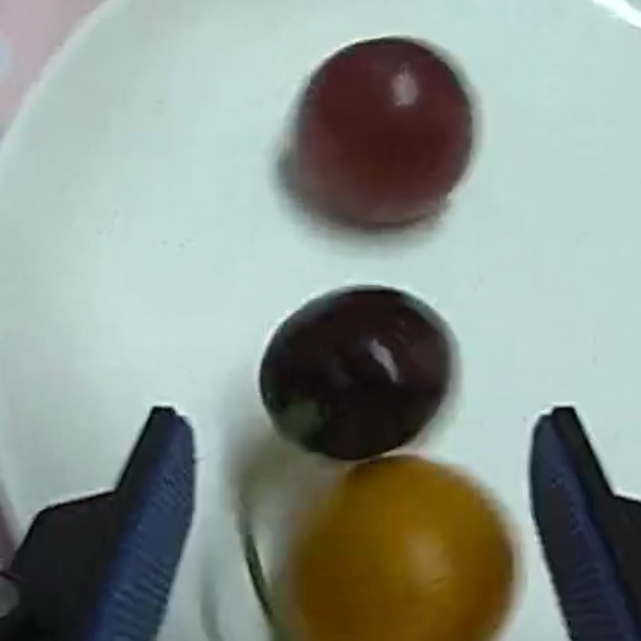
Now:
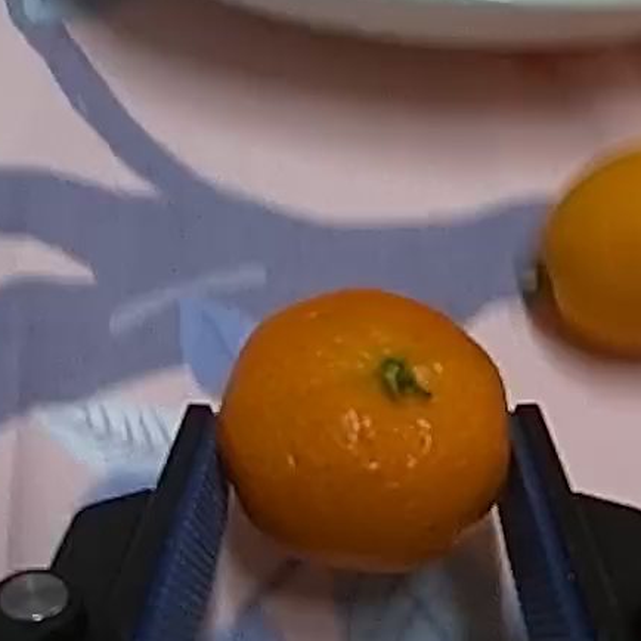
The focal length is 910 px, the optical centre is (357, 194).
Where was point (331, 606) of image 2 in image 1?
out of view
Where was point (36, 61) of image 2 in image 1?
out of view
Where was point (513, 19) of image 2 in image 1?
out of view
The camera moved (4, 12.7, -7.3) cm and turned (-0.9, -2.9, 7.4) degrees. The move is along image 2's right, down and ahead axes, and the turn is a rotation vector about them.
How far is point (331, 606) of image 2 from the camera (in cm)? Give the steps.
In image 1: out of view, so can't triangulate
Estimated depth: about 12.7 cm
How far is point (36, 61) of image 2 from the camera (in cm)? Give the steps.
In image 1: out of view, so can't triangulate
Estimated depth: about 20.2 cm
